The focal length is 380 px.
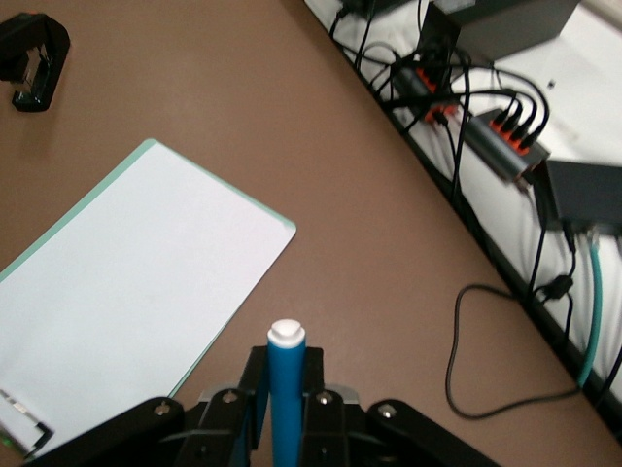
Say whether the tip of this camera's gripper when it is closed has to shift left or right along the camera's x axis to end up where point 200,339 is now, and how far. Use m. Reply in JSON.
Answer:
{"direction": "left", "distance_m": 0.097}

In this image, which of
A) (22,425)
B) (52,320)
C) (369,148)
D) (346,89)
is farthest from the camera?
(346,89)

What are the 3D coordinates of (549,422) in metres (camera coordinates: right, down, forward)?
(0.217, 0.173, 0.343)

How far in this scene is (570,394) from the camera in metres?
0.35

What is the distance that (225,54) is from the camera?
53.1cm

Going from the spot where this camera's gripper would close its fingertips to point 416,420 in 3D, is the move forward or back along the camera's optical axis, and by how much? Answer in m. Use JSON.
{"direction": "back", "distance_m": 0.059}

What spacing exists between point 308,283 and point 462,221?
19.6 centimetres

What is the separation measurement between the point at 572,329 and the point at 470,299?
0.11 meters

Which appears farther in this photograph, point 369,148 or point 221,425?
point 369,148

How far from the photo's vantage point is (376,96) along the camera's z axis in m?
0.51

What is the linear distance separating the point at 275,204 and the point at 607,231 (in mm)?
380

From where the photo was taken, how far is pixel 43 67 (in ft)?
1.59

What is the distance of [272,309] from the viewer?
37.7cm

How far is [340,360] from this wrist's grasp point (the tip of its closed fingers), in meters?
0.21

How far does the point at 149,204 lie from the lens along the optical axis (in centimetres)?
42.1

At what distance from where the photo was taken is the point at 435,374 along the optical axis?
35.7 cm

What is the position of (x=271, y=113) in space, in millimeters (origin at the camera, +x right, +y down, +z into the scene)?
(-54, -159, 489)

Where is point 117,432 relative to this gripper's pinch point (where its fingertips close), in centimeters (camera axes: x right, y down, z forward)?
(-4.1, -0.8, -6.6)

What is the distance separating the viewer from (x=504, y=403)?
348 millimetres

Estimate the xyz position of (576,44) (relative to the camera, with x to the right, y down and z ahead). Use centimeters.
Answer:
(41.0, -29.7, 58.0)

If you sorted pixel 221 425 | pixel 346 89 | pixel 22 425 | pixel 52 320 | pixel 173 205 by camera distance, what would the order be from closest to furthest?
pixel 221 425, pixel 22 425, pixel 52 320, pixel 173 205, pixel 346 89

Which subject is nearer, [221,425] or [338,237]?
[221,425]

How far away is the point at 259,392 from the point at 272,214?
0.30 meters

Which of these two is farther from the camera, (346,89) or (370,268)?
(346,89)

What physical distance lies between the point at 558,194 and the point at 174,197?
43.6 cm

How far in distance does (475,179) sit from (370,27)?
297 millimetres

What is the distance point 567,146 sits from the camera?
1.613ft
